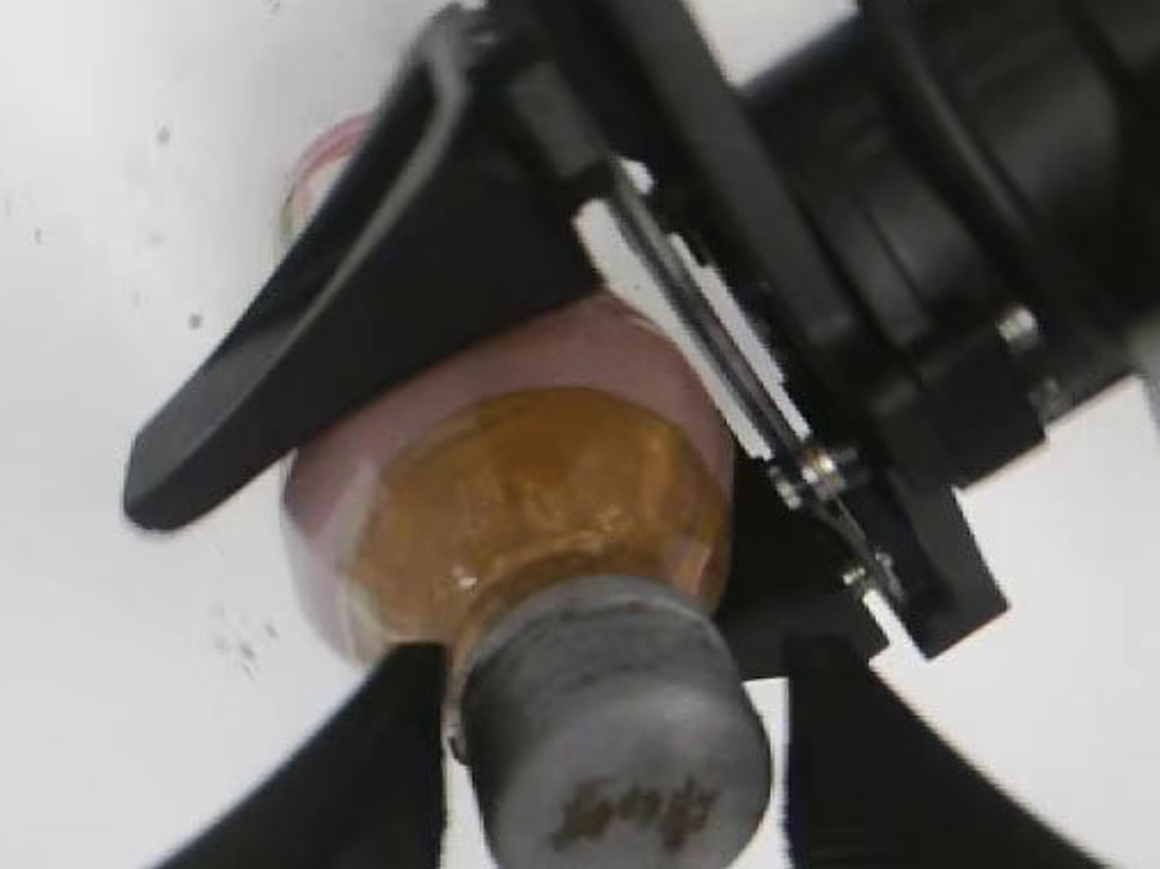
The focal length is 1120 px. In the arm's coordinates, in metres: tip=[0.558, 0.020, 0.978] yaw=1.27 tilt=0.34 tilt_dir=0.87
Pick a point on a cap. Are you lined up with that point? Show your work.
Cap: at (610, 757)
Spot straight below the gripper: (622, 732)
Error right in the picture ≈ -0.005 m
Error up in the picture ≈ 0.009 m (measured parallel to the ground, though from here the point appears below the landing spot)
Picture right, in the arm's axes = (cos(yaw), sin(yaw)) = (cos(1.27), sin(1.27)) = (0.296, 0.955)
Picture up, in the arm's axes = (-sin(yaw), cos(yaw)) = (-0.955, 0.296)
Move = error right × picture right + error up × picture up = -0.005 × (0.296, 0.955) + 0.009 × (-0.955, 0.296) = (-0.010, -0.002) m
New position = tip + move = (0.558, 0.020) + (-0.010, -0.002) = (0.548, 0.018) m
Length of the move = √((-0.010)² + (-0.002)²) = 0.010 m
Lined up (within 0.02 m)? 0.010 < 0.02, so yes
